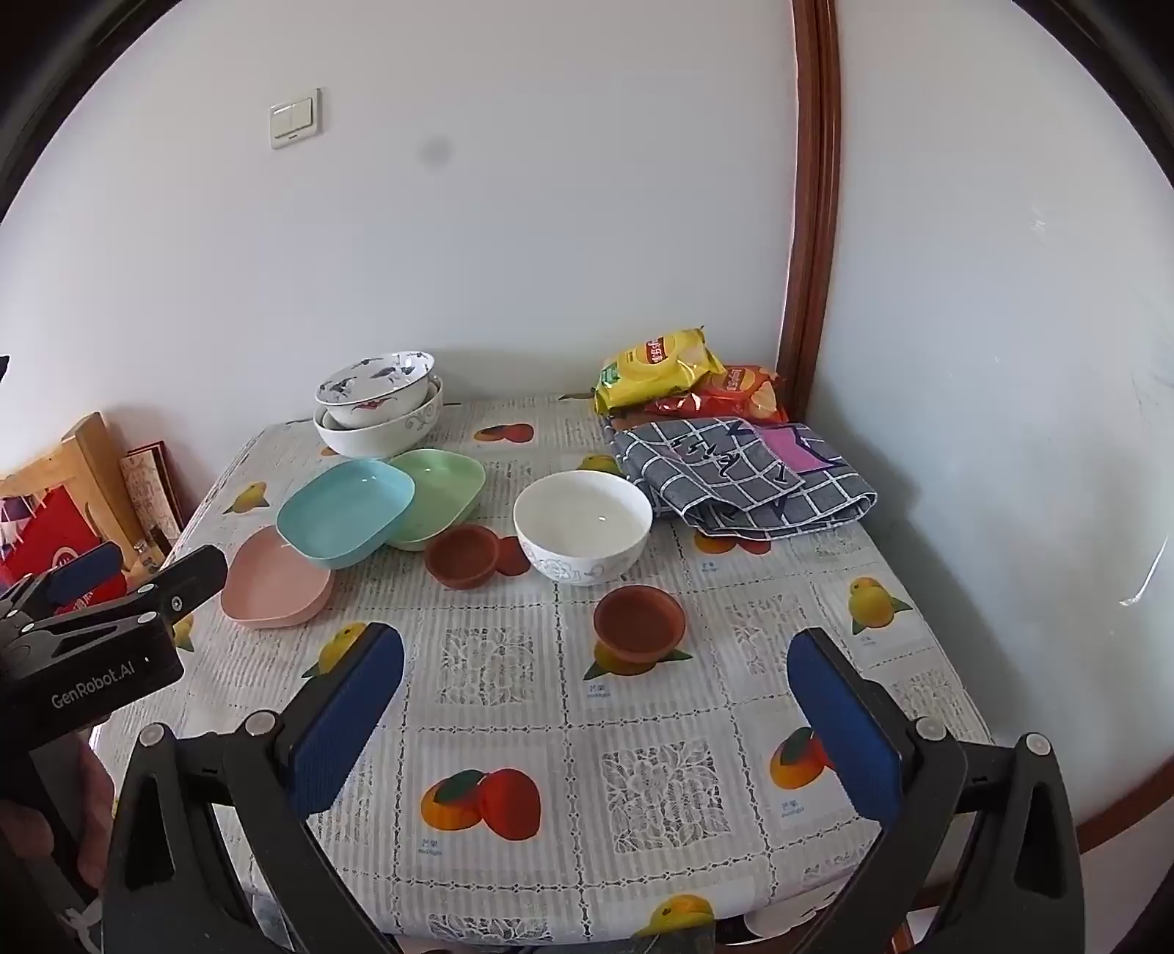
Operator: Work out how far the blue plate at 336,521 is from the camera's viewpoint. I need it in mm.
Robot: I'd estimate 422 mm.
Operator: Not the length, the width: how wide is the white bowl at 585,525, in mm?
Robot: Close to 118 mm.
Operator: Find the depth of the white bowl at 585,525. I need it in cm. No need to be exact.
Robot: 44 cm, roughly.
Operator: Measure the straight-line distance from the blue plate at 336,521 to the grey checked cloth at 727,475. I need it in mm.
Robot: Somewhere around 432 mm.
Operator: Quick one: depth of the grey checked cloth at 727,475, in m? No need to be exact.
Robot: The depth is 0.50 m.
